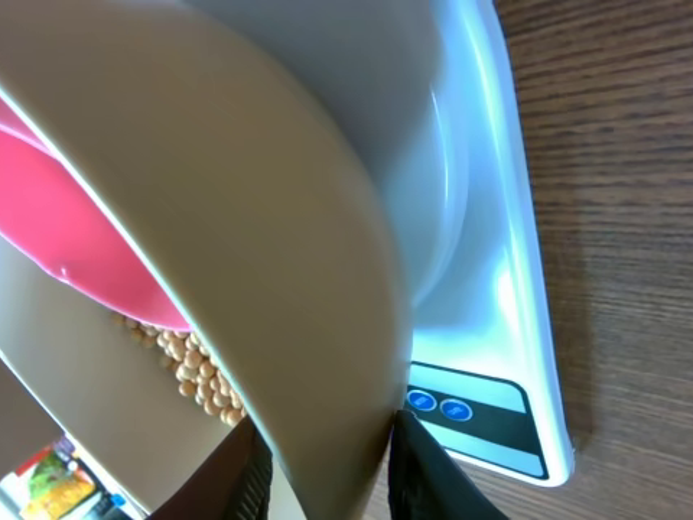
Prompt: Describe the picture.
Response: A gripper grasps the edge of a beige container with small round tan beads or beans and a pink item inside, beside a white device with two blue buttons on a wood-grain surface.

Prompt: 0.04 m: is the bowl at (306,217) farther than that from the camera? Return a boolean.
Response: true

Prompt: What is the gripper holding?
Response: the wall of a beige container

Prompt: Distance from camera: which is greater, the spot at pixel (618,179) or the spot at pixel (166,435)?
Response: the spot at pixel (166,435)

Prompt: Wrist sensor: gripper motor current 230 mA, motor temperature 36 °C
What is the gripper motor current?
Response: The gripper motor current is 230 mA.

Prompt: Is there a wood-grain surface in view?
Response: Yes, on the right

